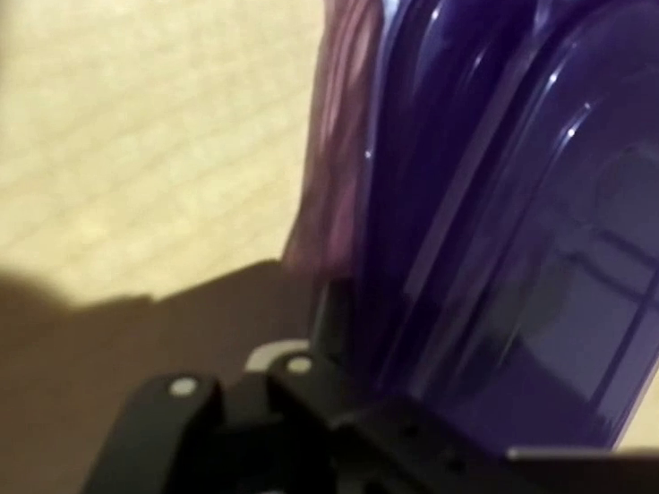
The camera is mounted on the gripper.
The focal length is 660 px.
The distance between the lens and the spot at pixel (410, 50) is 14.9 cm.
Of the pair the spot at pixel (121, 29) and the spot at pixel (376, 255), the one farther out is the spot at pixel (376, 255).
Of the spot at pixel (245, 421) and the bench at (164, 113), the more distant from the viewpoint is the bench at (164, 113).
